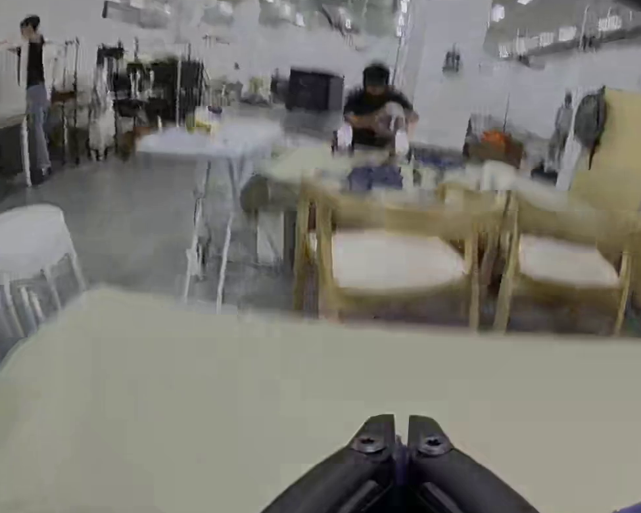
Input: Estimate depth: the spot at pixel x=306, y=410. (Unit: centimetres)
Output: 54.0 centimeters
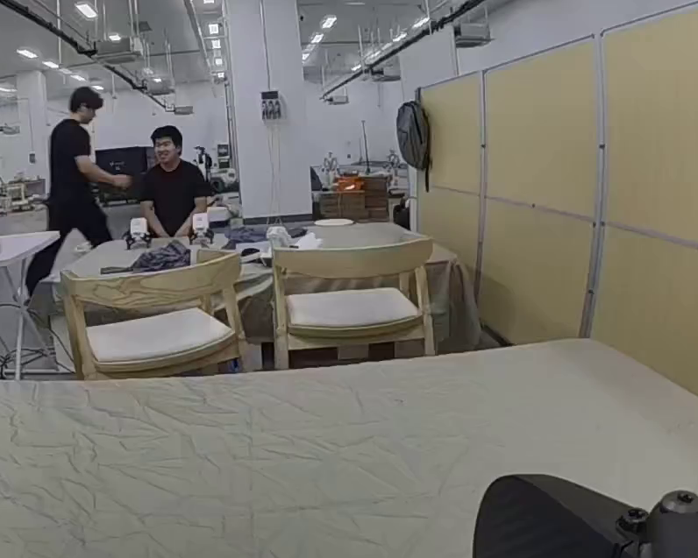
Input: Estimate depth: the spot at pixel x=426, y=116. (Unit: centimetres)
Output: 332.7 centimeters
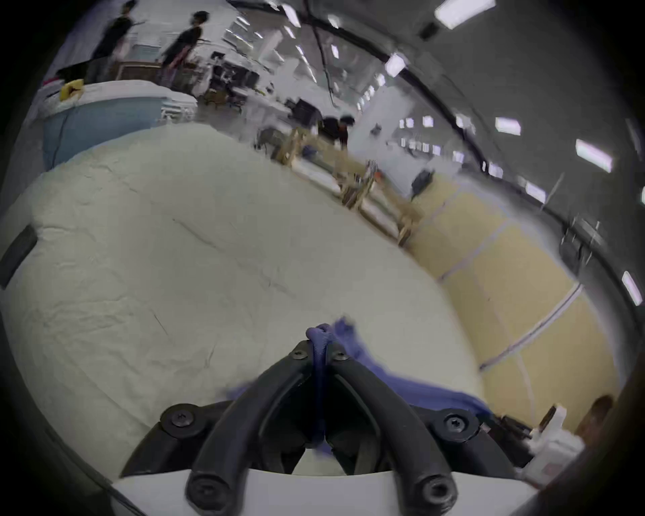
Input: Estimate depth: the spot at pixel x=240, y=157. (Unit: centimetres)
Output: 80.3 centimeters
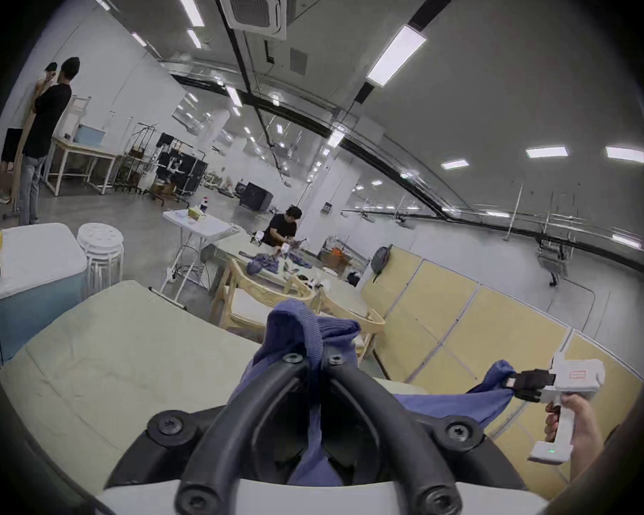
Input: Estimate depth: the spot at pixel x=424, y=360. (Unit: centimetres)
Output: 163.9 centimeters
